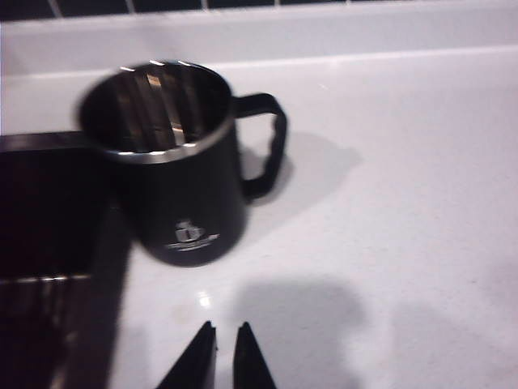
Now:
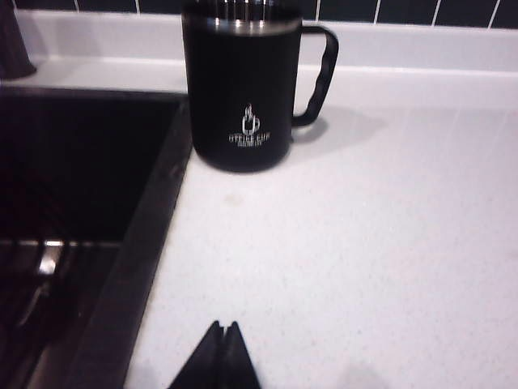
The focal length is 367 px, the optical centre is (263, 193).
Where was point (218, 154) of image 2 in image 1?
[162, 253]
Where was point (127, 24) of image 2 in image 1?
[50, 34]
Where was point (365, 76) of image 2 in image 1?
[339, 70]
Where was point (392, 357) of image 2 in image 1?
out of view
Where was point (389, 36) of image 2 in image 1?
[366, 18]
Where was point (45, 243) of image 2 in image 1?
[14, 282]
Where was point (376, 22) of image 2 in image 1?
[350, 1]
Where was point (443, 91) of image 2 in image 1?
[429, 89]
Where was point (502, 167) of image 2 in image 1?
[488, 220]
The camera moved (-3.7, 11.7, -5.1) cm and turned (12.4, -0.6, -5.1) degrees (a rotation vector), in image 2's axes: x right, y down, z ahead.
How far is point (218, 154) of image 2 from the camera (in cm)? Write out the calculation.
Match in image 1: (162, 253)
Lens distortion: small
Without the rotation = (162, 253) rotated by (-12.4, 0.6, 5.1) degrees = (151, 329)
Shift in y = 329 - 154 = 175 px
Pixels from centre = 329 - 193 = 136 px
Depth = (focal length * move down - pixels from centre * move ahead) / shift = (367 * 11.7 - 136 * (-5.1)) / 175 = (4293.9 - (-693.6)) / 175 = 4987.5 / 175 = 28.5 cm
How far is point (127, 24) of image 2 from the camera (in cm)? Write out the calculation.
Match in image 1: (50, 34)
Lens distortion: small
Without the rotation = (50, 34) rotated by (-12.4, 0.6, 5.1) degrees = (80, 106)
Shift in y = 106 - 24 = 82 px
Pixels from centre = 106 - 193 = -87 px
Depth = (focal length * move down - pixels from centre * move ahead) / shift = (367 * 11.7 - (-87) * (-5.1)) / 82 = (4293.9 - 443.7) / 82 = 3850.2 / 82 = 47.0 cm
